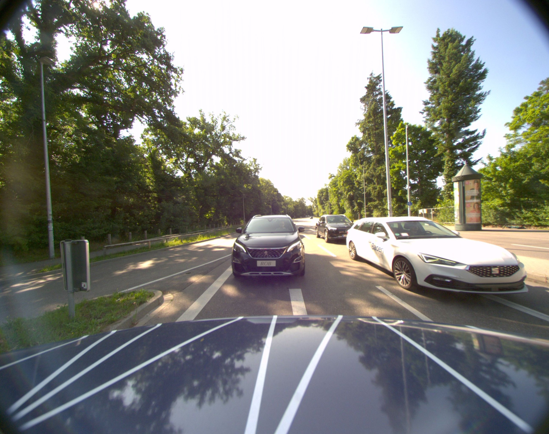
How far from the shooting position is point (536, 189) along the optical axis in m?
14.2

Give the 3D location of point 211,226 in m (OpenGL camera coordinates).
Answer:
(-9.84, -1.05, -29.42)

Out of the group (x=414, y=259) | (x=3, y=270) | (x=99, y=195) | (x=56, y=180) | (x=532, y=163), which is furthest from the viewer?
(x=532, y=163)

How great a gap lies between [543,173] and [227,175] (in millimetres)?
32715

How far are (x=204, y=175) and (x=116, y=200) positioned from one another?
13.8 m

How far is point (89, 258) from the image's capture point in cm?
988

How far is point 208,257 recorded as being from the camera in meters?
8.82

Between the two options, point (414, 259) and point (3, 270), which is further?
point (3, 270)

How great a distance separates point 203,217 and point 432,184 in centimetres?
3732

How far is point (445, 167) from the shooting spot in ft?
83.2

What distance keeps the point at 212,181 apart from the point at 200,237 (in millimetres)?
14108

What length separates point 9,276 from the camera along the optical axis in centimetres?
690

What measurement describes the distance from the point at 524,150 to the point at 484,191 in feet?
13.5

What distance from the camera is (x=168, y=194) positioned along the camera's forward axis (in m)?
22.3

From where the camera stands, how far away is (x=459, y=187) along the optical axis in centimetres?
1551

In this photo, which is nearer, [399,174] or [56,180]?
[56,180]

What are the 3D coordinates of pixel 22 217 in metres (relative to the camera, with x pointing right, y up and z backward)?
(-12.98, 0.09, -9.90)

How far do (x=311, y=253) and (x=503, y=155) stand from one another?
810 inches

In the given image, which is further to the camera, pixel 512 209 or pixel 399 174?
pixel 399 174

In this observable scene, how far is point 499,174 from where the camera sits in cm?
1761

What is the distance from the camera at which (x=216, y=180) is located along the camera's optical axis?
99.1ft

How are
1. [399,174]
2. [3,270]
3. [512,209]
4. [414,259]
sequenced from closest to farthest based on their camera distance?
1. [414,259]
2. [3,270]
3. [512,209]
4. [399,174]

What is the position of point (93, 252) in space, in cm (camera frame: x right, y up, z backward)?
(-1132, -206, -1196)
